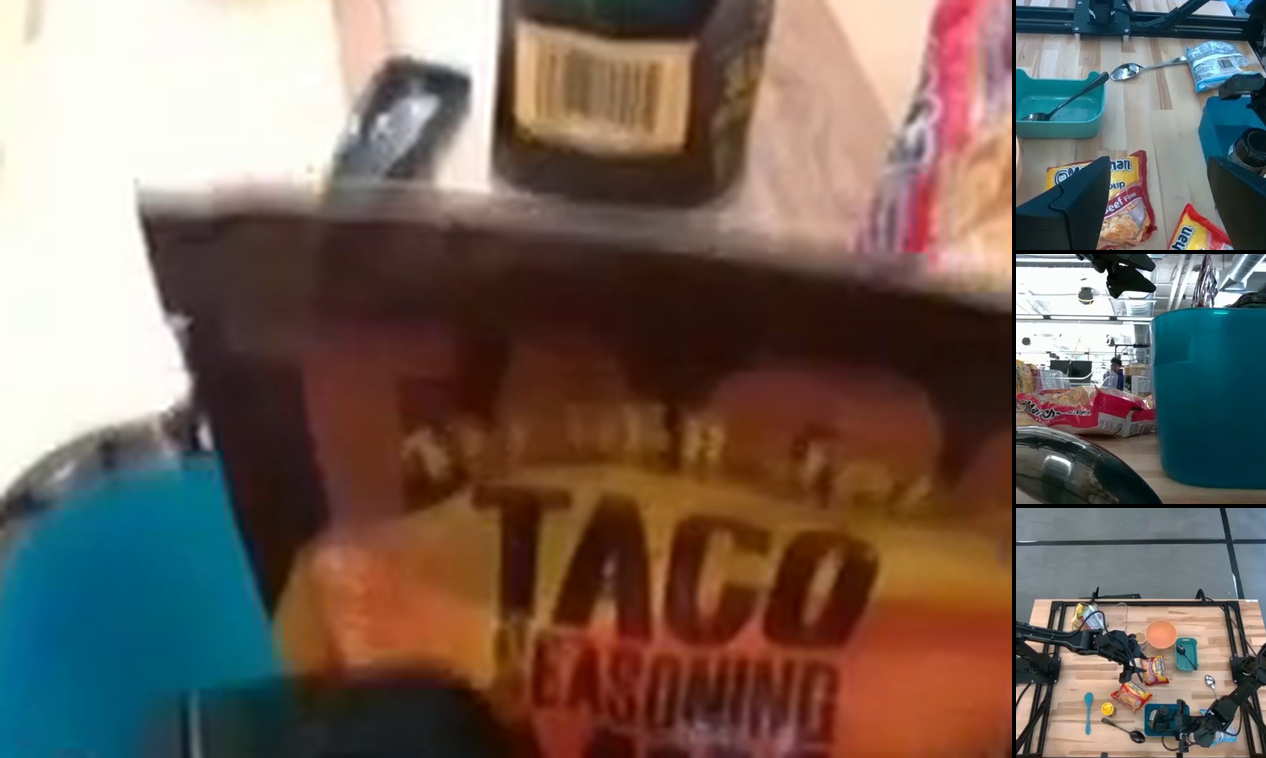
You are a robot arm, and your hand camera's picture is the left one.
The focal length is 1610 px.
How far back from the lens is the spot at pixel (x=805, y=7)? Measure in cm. Somewhere near 37.6 cm.
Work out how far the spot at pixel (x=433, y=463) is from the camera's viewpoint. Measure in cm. Somewhere near 13.0 cm.
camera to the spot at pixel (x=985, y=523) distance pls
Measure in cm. 12.1 cm.
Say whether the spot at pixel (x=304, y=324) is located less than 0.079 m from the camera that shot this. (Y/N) N.
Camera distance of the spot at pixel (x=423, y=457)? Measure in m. I'd estimate 0.130 m.
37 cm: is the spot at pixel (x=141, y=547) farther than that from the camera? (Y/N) N.
